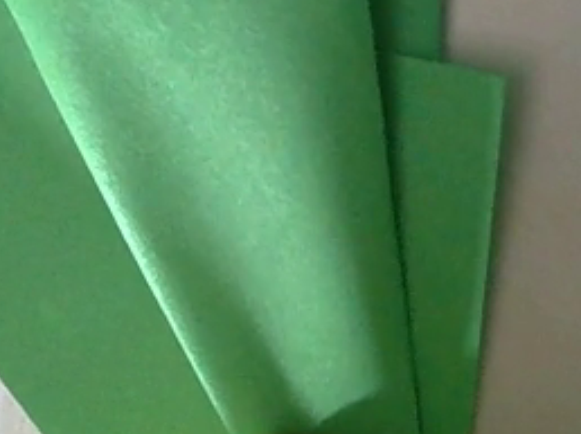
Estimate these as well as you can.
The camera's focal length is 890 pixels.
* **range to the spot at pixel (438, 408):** 3.2 inches.
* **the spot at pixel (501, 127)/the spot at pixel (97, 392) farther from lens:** The spot at pixel (97, 392).
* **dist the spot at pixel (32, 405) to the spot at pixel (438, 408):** 2.2 inches.
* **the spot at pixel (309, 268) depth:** 3.0 inches.
